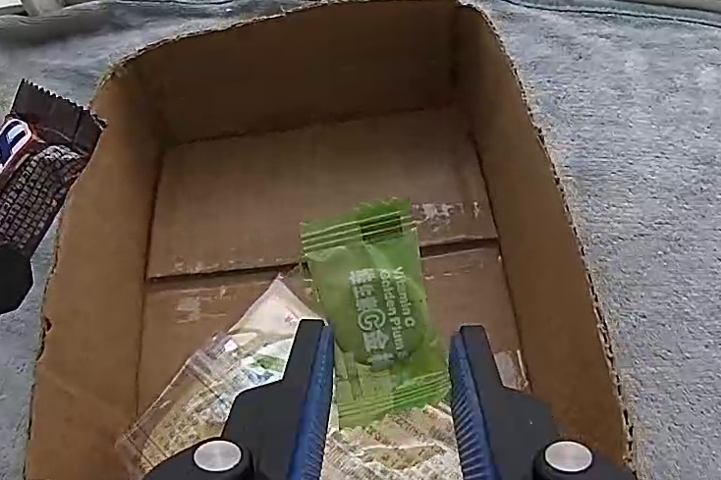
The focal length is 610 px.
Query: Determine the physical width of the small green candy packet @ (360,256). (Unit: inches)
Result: 0.8 inches.
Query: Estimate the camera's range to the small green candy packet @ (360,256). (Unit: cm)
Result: 12.6 centimetres.
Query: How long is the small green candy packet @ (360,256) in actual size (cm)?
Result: 4.4 centimetres.
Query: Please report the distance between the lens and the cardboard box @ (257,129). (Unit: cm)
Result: 29.3 centimetres.
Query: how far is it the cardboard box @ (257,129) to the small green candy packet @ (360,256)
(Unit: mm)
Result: 181 millimetres.
